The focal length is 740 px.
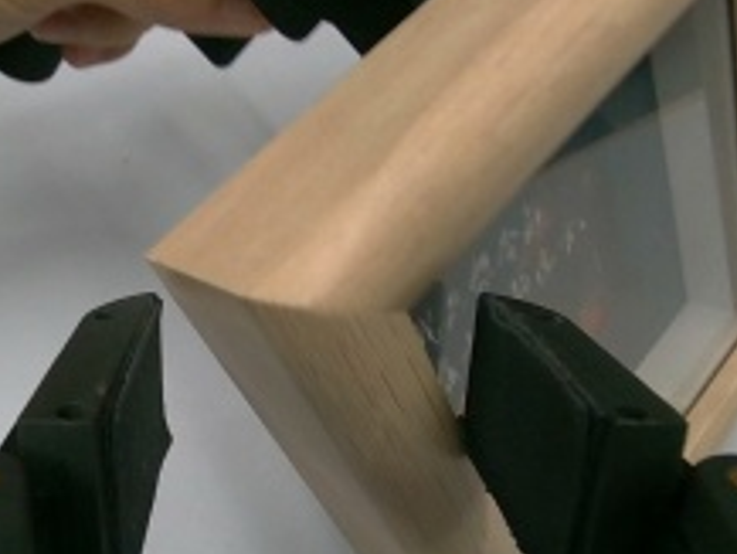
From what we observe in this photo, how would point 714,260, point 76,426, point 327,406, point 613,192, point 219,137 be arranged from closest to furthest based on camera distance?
1. point 76,426
2. point 327,406
3. point 613,192
4. point 714,260
5. point 219,137

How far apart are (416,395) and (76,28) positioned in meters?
0.139

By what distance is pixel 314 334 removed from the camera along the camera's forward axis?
3.58 inches

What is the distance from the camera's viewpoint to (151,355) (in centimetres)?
9.0

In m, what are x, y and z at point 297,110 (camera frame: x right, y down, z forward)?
(-0.026, -0.060, 0.269)

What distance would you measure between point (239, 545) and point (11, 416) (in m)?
0.079

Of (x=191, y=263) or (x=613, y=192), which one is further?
(x=613, y=192)

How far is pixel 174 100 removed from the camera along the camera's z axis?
0.898 ft

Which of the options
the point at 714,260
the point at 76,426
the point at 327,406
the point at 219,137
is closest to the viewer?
the point at 76,426

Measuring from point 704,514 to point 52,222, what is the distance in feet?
0.738

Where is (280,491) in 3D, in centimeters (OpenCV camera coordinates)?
(-2.3, 5.6, 19.0)

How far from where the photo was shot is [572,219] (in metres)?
0.142

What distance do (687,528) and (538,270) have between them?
71mm

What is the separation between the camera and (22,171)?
0.256 metres

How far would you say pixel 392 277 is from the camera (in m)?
0.096

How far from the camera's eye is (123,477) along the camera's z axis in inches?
2.82

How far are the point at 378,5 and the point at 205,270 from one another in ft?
0.258

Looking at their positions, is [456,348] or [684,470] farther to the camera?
[456,348]

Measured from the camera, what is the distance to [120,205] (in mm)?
246

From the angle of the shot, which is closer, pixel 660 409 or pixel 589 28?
pixel 660 409

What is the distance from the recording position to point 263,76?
0.916ft

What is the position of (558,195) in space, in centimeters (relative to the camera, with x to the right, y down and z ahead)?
(3.3, -1.4, 13.8)
